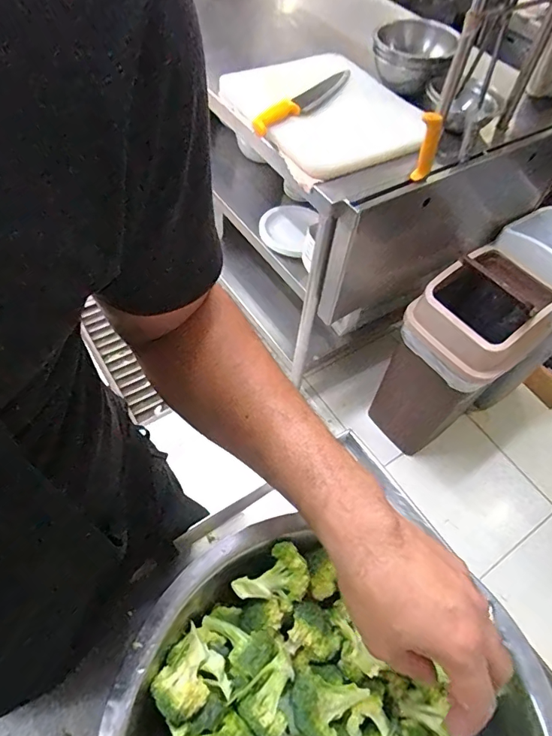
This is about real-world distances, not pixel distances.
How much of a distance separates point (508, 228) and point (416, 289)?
0.983 ft

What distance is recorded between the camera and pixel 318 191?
2.791 ft

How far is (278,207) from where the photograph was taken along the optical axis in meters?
1.265

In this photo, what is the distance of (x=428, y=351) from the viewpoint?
1.126m

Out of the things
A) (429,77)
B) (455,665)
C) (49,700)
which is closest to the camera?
(455,665)

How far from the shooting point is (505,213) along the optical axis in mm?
1330

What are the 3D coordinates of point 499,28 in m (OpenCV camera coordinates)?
(0.392, -0.596, 0.798)

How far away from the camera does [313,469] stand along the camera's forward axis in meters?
0.317

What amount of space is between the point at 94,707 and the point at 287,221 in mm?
1094

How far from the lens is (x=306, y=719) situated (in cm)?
36.6

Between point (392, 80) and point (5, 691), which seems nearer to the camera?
point (5, 691)

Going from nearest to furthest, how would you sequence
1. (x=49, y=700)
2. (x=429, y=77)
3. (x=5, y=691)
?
(x=5, y=691), (x=49, y=700), (x=429, y=77)

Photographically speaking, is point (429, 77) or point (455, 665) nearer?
point (455, 665)

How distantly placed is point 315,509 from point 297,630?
0.162m

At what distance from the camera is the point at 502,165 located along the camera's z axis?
1.270 m

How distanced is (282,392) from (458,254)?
0.832 meters

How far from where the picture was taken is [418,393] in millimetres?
1423

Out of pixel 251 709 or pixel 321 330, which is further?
pixel 321 330

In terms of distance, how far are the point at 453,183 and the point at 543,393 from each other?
0.885m

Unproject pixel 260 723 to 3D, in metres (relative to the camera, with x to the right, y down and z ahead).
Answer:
(-0.012, 0.280, 0.366)

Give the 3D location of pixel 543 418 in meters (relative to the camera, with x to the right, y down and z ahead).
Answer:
(0.942, 0.179, 1.615)

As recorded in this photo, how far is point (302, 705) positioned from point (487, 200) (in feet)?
4.362

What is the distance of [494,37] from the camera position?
2.683 feet
